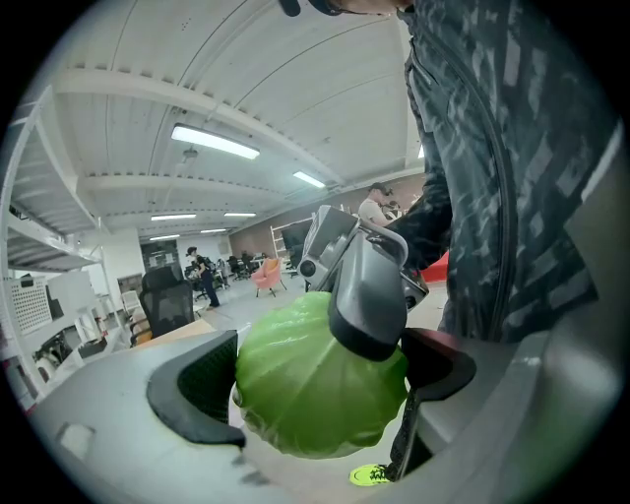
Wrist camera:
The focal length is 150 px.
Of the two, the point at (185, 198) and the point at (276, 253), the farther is the point at (276, 253).
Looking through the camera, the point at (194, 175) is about 7.7 ft away.
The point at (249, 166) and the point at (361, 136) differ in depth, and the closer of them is the point at (361, 136).
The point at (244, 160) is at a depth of 8.1 ft.
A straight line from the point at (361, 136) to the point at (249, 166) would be 7.6 ft long.
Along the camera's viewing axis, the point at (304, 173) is 9.3 ft out.
